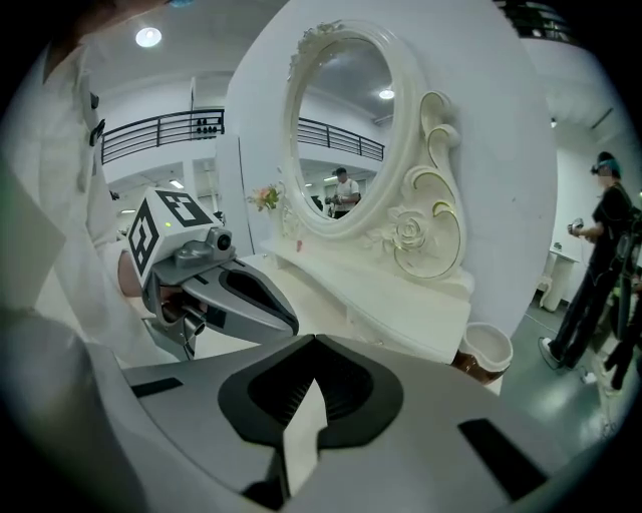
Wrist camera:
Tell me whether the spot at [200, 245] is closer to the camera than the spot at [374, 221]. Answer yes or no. yes
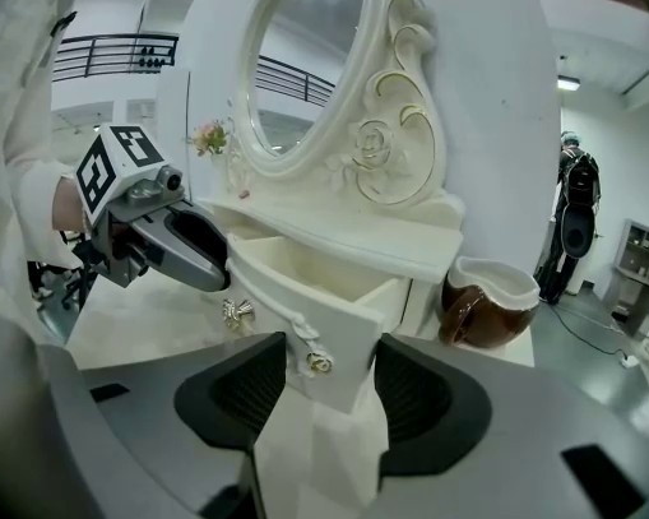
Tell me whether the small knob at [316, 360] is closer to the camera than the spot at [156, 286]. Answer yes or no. yes
